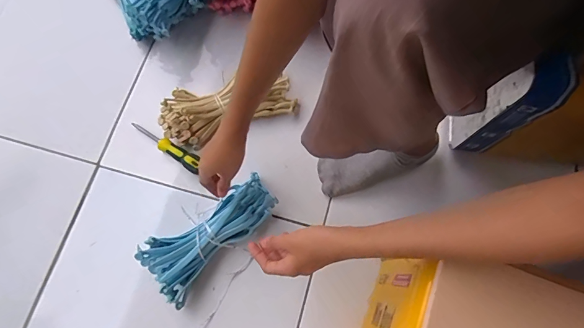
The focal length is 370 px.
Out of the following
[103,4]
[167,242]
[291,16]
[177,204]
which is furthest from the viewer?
[103,4]

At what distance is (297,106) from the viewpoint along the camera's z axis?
0.653 m

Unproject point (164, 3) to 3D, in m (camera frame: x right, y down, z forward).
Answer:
(-0.208, -0.263, 0.600)

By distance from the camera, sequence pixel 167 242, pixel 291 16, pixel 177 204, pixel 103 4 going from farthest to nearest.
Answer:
pixel 103 4 > pixel 177 204 > pixel 167 242 > pixel 291 16

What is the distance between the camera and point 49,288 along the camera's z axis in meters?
0.562

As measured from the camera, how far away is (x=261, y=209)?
0.577 metres

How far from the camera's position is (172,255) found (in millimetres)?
535

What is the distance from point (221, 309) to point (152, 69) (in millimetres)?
482

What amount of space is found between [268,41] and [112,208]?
418 mm

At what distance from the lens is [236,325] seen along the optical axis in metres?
0.565

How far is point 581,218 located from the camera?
0.260 m

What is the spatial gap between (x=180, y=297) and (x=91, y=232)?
0.599 ft

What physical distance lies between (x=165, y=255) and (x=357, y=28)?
42.1cm

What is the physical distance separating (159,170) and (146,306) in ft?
0.750

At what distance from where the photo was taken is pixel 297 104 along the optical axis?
0.653 meters

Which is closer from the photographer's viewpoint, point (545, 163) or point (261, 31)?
point (261, 31)

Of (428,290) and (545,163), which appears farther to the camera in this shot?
(545,163)

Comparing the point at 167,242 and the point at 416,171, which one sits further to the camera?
the point at 416,171

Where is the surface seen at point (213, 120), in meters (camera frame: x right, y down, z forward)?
(-0.131, -0.072, 0.616)

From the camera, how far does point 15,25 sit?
0.795 meters

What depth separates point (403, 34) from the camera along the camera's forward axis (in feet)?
0.863

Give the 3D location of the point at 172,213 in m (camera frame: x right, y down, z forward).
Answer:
(-0.201, 0.084, 0.615)

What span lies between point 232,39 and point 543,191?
0.635 meters
